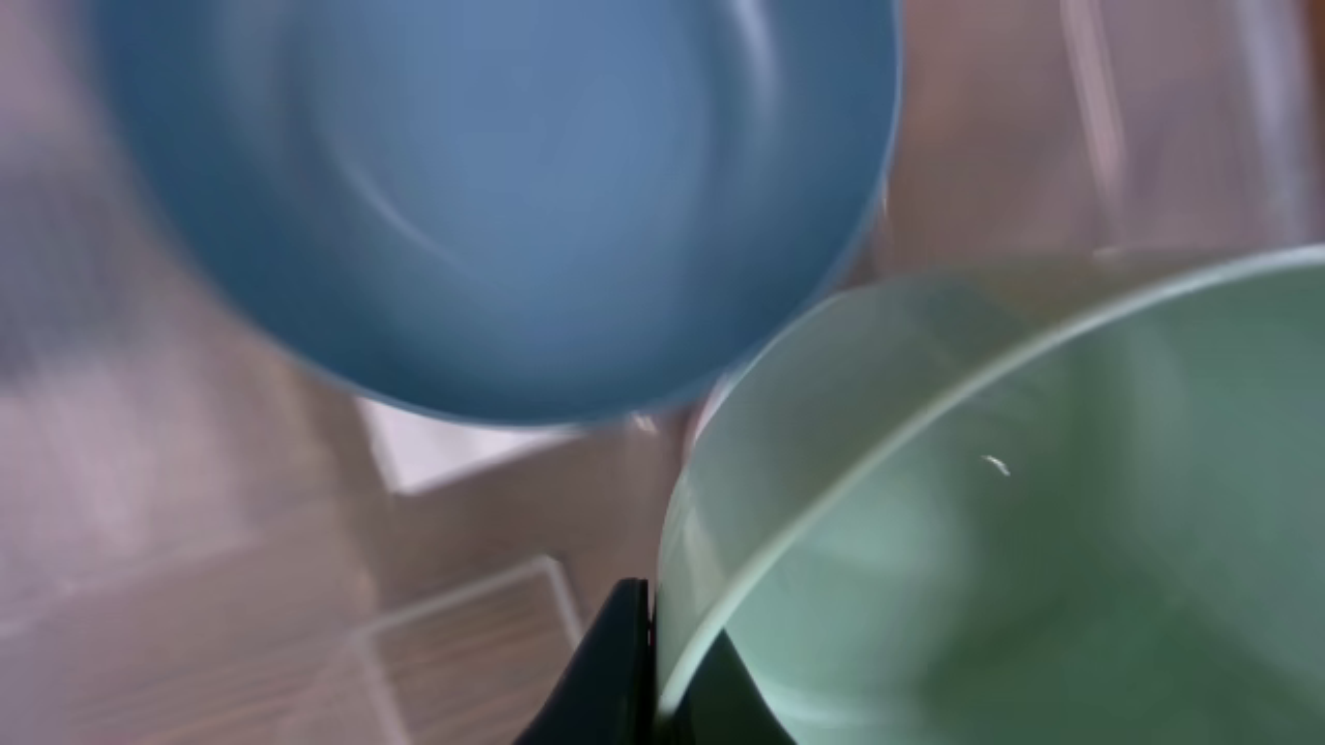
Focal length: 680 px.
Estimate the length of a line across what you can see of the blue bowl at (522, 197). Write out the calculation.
Actual size: about 19.2 cm
Opposite edges: (164, 212), (872, 212)
Size in pixels = 872 - 164 = 708 px
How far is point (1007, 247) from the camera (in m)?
0.30
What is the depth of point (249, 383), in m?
0.22
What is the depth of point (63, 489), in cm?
21.0
